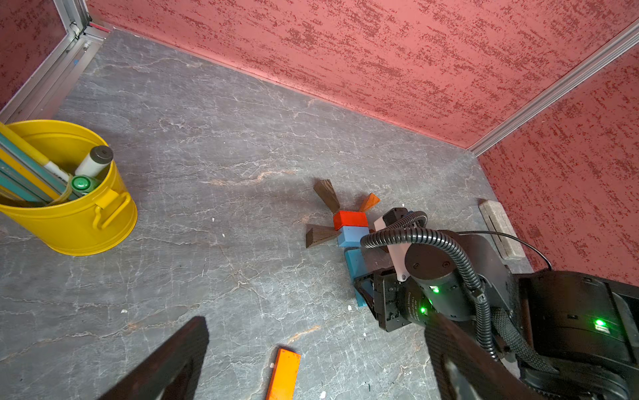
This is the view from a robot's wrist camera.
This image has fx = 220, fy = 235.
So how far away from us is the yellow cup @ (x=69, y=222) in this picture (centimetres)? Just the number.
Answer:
21
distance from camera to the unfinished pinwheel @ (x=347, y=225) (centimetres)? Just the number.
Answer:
42
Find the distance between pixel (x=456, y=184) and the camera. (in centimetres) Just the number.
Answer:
71
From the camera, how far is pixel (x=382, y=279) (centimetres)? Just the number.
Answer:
30
